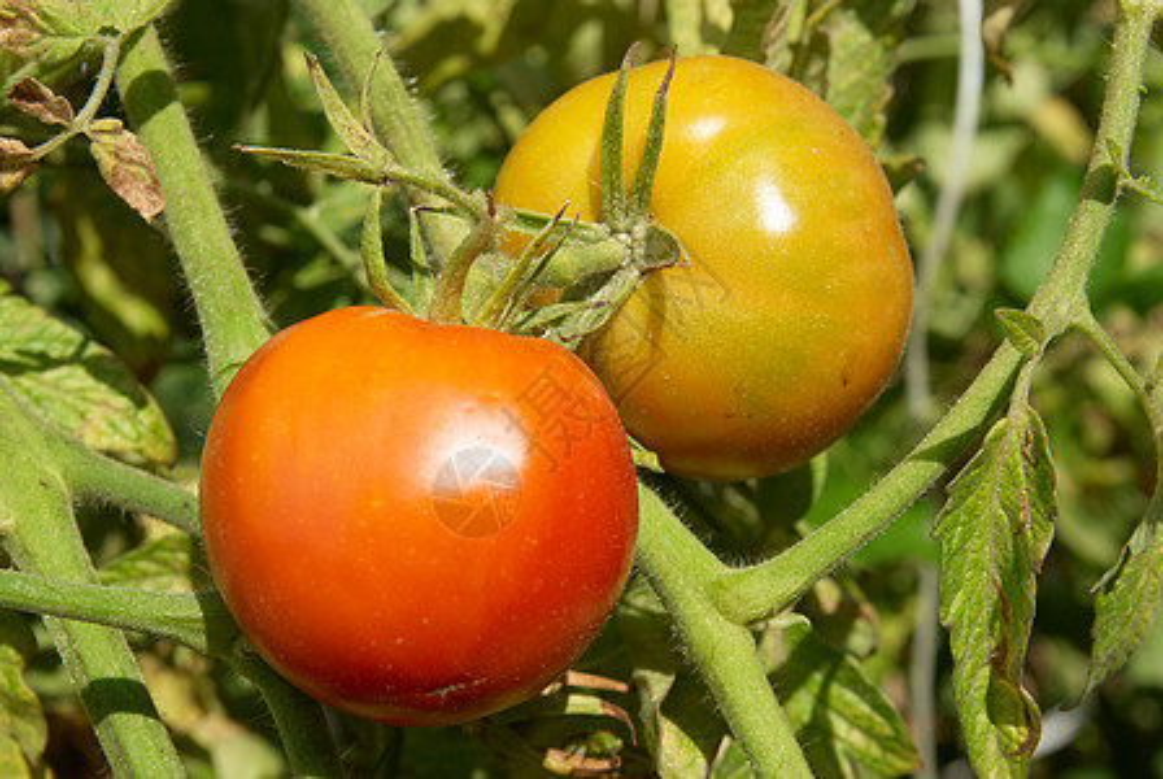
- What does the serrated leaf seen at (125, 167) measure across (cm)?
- 0.9 centimetres
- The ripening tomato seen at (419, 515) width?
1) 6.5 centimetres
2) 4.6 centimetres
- 1)
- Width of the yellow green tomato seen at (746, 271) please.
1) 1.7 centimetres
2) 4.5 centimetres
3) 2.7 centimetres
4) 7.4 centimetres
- 4)
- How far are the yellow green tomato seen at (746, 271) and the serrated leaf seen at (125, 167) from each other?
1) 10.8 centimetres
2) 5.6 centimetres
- 1)
